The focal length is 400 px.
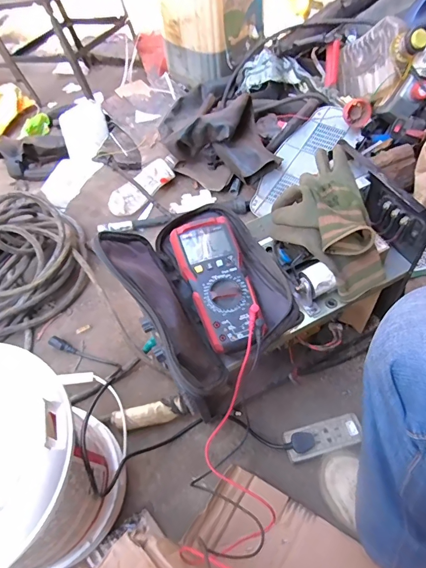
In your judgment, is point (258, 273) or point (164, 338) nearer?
point (164, 338)

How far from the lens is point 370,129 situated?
41.30 inches

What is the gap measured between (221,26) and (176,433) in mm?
1054

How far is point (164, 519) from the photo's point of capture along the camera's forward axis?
62.0cm

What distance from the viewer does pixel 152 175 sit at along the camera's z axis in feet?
3.411

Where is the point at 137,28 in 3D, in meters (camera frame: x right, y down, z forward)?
(-0.301, -1.011, 1.670)

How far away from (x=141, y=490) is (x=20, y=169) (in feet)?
3.706

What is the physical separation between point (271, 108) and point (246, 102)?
0.143m

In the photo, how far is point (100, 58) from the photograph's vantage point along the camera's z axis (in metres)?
1.913

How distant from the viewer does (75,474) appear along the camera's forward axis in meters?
0.484

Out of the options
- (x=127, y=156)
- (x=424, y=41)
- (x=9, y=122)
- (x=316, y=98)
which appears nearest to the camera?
(x=424, y=41)

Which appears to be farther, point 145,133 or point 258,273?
point 145,133

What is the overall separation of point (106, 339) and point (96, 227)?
325 millimetres

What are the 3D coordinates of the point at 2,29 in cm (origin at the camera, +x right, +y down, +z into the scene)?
(-112.4, -135.2, 225.8)

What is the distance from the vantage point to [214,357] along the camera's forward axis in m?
0.528

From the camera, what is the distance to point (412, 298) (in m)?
0.303

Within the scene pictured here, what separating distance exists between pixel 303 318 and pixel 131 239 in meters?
0.274

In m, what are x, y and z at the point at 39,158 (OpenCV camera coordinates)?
(-0.586, -0.420, 1.397)

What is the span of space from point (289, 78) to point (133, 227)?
0.611 metres

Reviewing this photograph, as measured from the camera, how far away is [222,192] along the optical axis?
1.040 m

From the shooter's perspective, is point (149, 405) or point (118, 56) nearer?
point (149, 405)

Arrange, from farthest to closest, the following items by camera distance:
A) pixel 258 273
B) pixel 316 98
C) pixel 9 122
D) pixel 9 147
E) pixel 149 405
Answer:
pixel 9 122
pixel 9 147
pixel 316 98
pixel 149 405
pixel 258 273

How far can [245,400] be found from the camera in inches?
27.86
